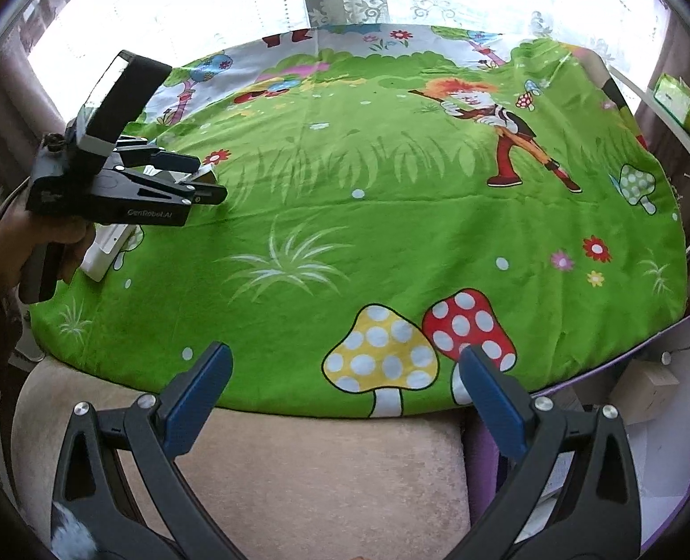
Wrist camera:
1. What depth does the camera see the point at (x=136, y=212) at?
13.1 cm
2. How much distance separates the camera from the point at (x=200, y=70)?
39.0 cm
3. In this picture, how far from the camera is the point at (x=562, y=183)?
19.4 cm
